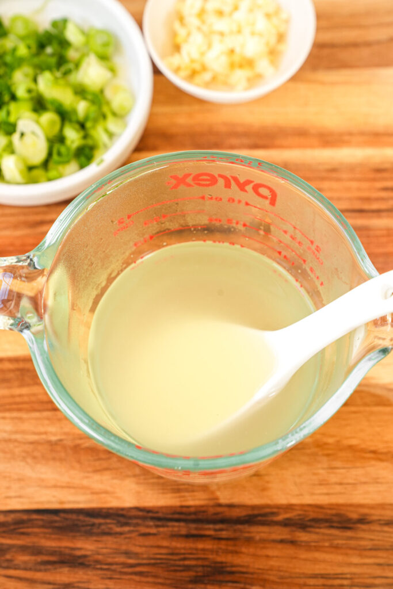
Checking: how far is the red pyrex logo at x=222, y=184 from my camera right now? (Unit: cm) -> 29.2 centimetres
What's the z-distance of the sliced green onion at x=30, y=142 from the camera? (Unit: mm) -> 347 millimetres
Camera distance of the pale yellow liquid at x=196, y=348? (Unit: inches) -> 11.9 inches
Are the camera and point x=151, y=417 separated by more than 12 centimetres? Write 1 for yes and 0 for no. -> 1
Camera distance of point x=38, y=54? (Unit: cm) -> 36.8 centimetres
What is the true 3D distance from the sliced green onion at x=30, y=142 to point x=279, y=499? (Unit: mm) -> 172 millimetres
